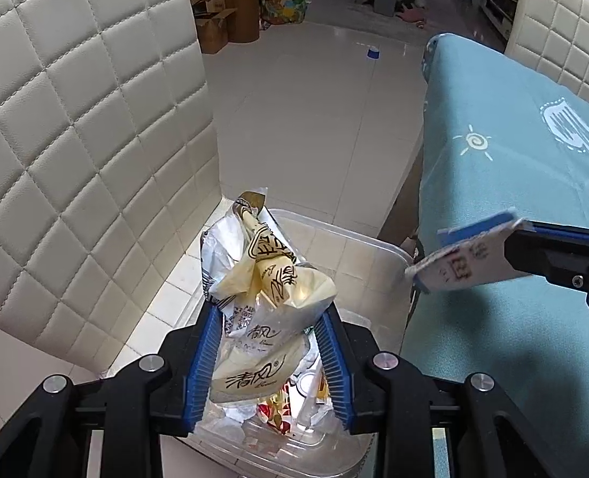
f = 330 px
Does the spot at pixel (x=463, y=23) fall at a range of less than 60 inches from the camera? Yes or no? no
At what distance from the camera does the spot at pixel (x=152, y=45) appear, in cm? 27.8 centimeters
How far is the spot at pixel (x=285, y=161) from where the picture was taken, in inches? 51.1 inches
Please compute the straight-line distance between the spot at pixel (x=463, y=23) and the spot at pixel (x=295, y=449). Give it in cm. 391.1 centimeters
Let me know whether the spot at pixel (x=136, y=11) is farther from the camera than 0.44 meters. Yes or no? no
